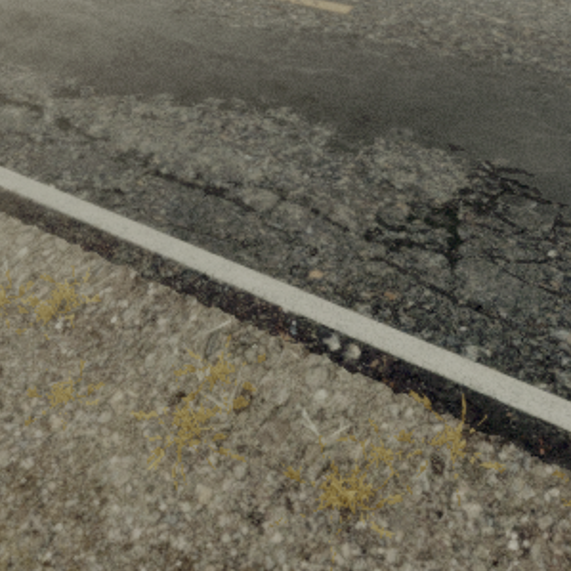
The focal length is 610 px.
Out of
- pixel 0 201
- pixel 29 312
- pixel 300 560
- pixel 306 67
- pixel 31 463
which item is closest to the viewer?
pixel 300 560

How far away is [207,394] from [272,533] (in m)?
0.87

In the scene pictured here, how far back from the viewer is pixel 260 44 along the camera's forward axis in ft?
19.4

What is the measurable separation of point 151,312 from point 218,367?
0.69m

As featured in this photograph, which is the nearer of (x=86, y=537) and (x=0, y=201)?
(x=86, y=537)

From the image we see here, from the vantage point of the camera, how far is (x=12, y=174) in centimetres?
487

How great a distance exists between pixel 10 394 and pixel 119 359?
2.23ft

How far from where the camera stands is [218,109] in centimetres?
527

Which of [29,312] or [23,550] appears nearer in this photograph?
[23,550]

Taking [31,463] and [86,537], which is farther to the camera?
[31,463]

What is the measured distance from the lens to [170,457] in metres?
3.55

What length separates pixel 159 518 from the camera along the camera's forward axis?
335 cm

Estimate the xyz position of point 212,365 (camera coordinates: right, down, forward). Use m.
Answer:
(-0.47, 0.48, 3.90)

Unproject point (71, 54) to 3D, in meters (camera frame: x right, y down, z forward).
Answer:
(-2.19, -2.37, 5.91)

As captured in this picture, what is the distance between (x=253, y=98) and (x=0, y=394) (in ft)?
10.4

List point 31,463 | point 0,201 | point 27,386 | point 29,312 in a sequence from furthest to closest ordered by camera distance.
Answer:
point 0,201
point 29,312
point 27,386
point 31,463

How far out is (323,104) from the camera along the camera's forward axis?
526cm

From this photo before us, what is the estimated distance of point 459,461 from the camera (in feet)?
11.5

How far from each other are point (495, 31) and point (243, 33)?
254 centimetres

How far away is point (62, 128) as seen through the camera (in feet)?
17.0

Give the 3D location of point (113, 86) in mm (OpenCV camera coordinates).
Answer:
(-1636, -1895, 5540)

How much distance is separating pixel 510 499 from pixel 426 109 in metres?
3.16

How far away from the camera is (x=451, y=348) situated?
12.4 feet
